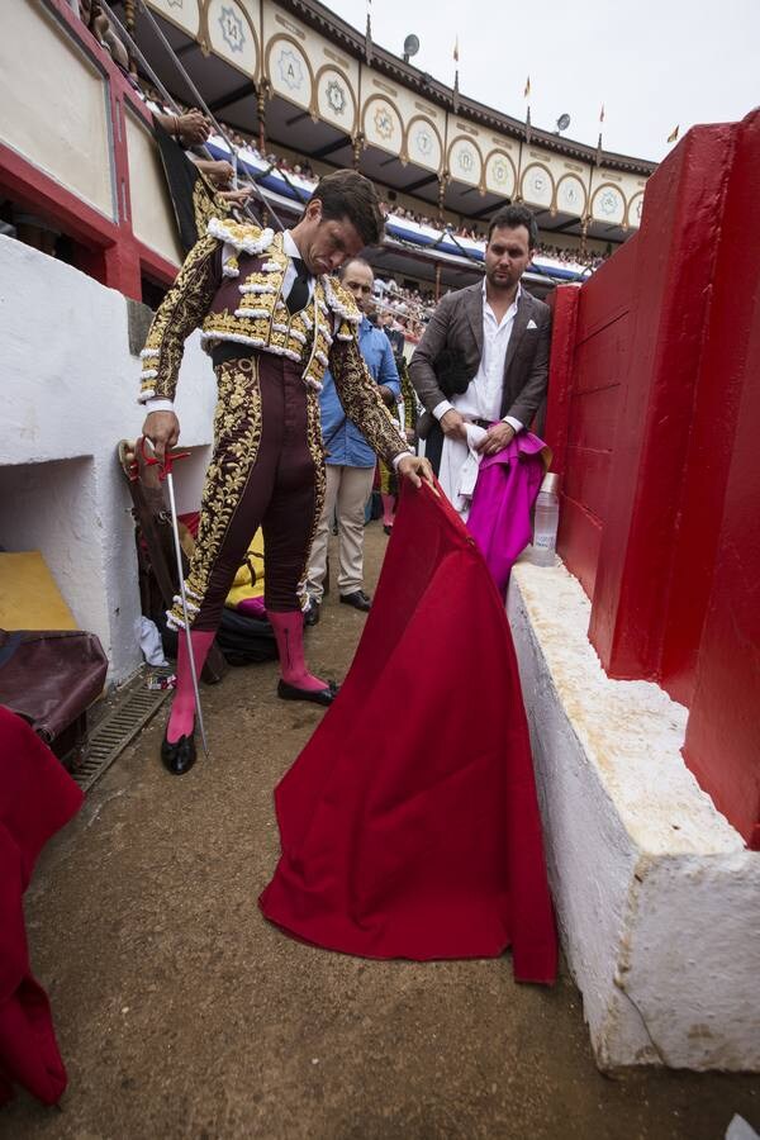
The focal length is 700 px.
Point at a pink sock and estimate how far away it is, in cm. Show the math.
Pixel: (186, 683)
Endpoints: (174, 742), (198, 631)
Size in the image = √((198 − 174)² + (742 − 631)²) = 114 px
Real size ≈ 28.1 cm
Distance = focal length × real size / size in the image = 700 × 28.1 / 114 = 172.5 cm
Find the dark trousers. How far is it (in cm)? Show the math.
Pixel: (256, 487)
Endpoints: (213, 628), (281, 357)
Size in the image = √((281 − 213)² + (628 − 357)²) = 279 px
Real size ≈ 67.1 cm
Distance = focal length × real size / size in the image = 700 × 67.1 / 279 = 168.4 cm
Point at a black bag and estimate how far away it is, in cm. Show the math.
Pixel: (231, 639)
Endpoints: (158, 631), (276, 644)
Size in the image = √((276 − 158)² + (644 − 631)²) = 119 px
Real size ≈ 37.7 cm
Distance = focal length × real size / size in the image = 700 × 37.7 / 119 = 221.8 cm
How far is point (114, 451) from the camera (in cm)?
191.2
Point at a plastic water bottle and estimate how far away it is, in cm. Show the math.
Pixel: (546, 522)
Endpoints: (542, 565), (550, 473)
Size in the image = √((550 − 542)² + (565 − 473)²) = 92 px
Real size ≈ 25.8 cm
Distance = focal length × real size / size in the image = 700 × 25.8 / 92 = 196.3 cm
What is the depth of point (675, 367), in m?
1.121
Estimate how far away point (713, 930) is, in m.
0.913
